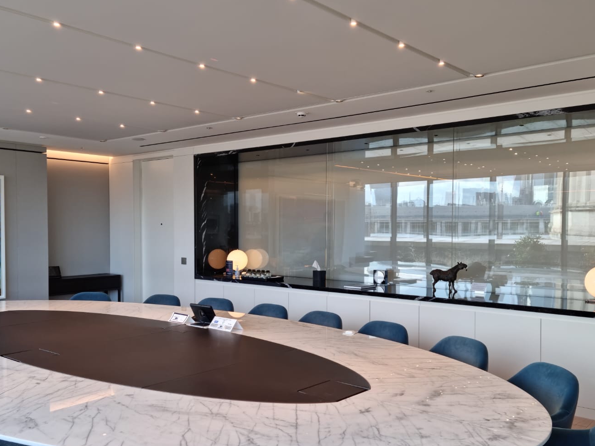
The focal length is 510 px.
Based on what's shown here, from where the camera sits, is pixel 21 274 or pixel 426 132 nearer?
pixel 426 132

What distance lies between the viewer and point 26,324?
14.3 feet

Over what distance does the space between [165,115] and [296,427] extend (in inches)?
179

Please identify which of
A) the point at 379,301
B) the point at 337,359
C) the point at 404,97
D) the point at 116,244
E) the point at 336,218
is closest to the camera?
the point at 337,359

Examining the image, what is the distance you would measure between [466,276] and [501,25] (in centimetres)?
350

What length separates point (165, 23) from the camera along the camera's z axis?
3199 mm

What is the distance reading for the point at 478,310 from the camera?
5.20 m

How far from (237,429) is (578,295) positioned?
4434 mm

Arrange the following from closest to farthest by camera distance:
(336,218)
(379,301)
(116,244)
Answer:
1. (379,301)
2. (336,218)
3. (116,244)

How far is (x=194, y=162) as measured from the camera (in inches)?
325

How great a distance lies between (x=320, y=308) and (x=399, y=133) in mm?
2427

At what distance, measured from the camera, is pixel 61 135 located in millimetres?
7194

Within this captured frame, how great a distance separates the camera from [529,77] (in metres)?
4.26

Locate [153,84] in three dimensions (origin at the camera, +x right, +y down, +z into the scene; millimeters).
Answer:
(-1298, -1243, 4574)

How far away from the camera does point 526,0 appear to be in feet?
9.34

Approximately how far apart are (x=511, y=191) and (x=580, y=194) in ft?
2.35

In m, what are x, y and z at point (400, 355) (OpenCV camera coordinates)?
(0.69, 0.89, 3.35)

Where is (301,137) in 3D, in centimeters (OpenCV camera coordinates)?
(6, -116, 692)

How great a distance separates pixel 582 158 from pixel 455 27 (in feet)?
9.43

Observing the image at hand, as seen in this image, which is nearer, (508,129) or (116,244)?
(508,129)

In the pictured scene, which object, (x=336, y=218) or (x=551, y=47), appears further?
(x=336, y=218)

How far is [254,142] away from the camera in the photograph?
7.52 meters

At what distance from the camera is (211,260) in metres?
8.22
